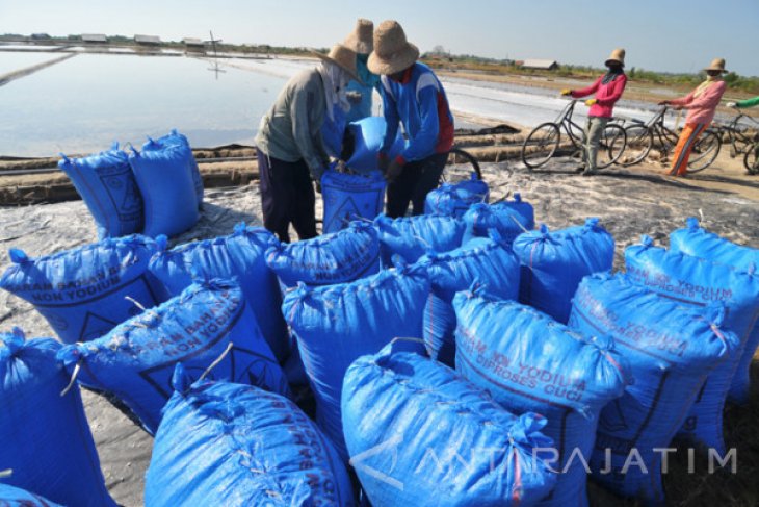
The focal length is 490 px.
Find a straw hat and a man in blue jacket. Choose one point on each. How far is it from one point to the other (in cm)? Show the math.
Straw hat: pixel (391, 50), depth: about 333.8 cm
Man in blue jacket: pixel (416, 119), depth: about 360.5 cm
Gap across the image: about 44.1 cm
Depth gap = 360.5 - 333.8 = 26.7 cm
Total distance = sqrt(gap across the image^2 + depth gap^2) = sqrt(44.1^2 + 26.7^2) = 51.6 cm
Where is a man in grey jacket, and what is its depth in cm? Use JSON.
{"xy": [302, 143], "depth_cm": 342.3}
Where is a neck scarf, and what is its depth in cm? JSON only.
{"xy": [334, 87], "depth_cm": 341.8}
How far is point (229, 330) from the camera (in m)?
2.14
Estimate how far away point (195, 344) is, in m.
2.04
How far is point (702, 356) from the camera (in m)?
1.93
